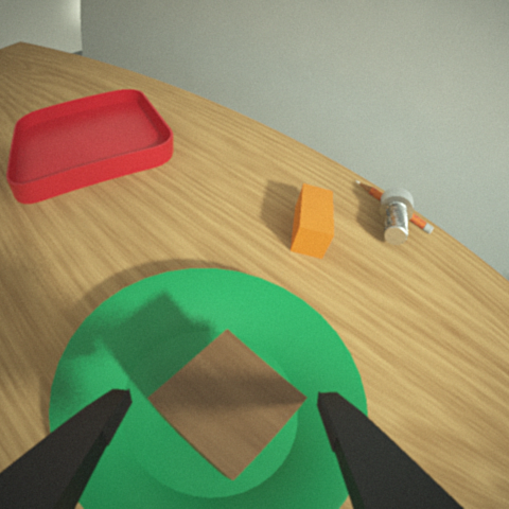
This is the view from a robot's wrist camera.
<question>Is the pointing axis of your fingers within 40 mm of the block located at [313, 222]?
A: Yes
B: No</question>
<answer>B</answer>
<question>Gripper-to-cube located at [227, 404] alignment offset, please.</question>
<answer>2 mm right / 0 mm down.</answer>
<question>How far left or right should I steer the arm to line up with the pen?
A: 167 mm left
B: 167 mm right</question>
<answer>B</answer>
